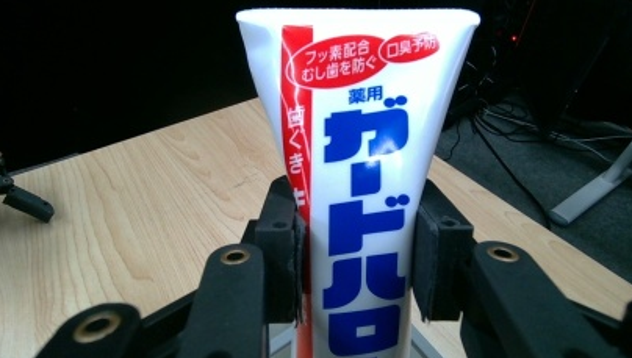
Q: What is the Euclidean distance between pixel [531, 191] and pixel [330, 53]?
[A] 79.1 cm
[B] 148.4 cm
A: B
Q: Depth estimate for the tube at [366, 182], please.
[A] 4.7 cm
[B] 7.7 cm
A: B
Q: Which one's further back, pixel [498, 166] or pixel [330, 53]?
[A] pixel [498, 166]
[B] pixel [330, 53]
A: A
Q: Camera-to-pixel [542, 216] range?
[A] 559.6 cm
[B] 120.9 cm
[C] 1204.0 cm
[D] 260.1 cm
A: B
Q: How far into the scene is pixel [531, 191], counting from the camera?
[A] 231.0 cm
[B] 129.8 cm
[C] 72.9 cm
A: B
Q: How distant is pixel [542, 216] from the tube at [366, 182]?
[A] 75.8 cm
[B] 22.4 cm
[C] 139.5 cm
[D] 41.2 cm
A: C
